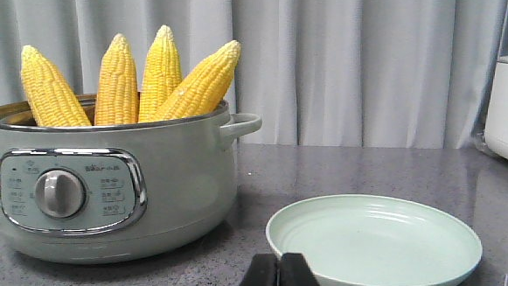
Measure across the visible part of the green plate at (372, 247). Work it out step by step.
Physical size ≈ 18.5 cm
Opposite edges: (266, 232), (479, 263)
Apparent size = √((479 - 266)² + (263 - 232)²) = 215 px
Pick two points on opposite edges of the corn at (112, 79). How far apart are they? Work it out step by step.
Physical size ≈ 4.2 cm
Opposite edges: (99, 79), (136, 79)
Apparent size = 136 - 99 = 37 px
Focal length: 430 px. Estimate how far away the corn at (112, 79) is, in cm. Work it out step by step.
Distance from the camera = focal length × physical size / apparent size = 430 × 4.2 / 37 = 48.8 cm
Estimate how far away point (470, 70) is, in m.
0.80
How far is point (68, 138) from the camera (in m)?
0.35
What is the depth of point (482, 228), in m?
0.49
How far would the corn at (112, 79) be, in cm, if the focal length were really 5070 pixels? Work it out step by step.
Distance from the camera = focal length × physical size / apparent size = 5070 × 4.2 / 37 = 575.5 cm
